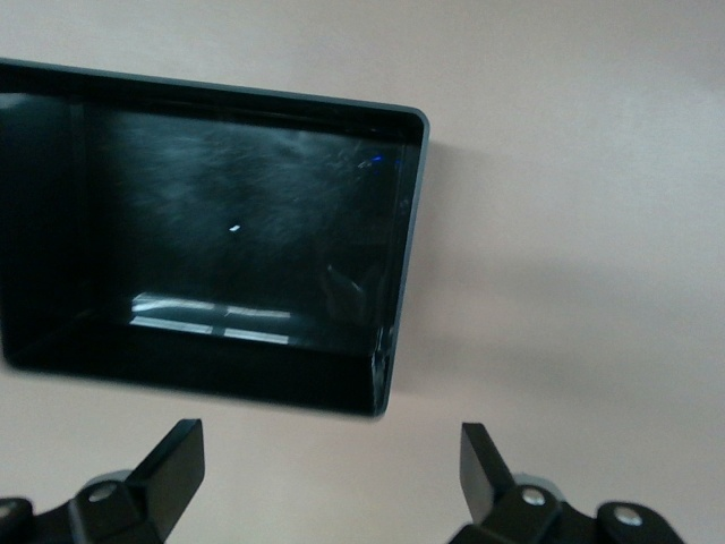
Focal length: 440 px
[request] Which way and how far, horizontally and vertically, to line the fingers up with the box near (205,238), in cm? Answer in JSON. Positive means left and down.
[reply] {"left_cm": 14.1, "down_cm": -6.3}
[request] What is the depth gap between the gripper fingertips and the box, along the approach direction only, in cm? Answer in JSON.
[reply] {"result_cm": 27.1}
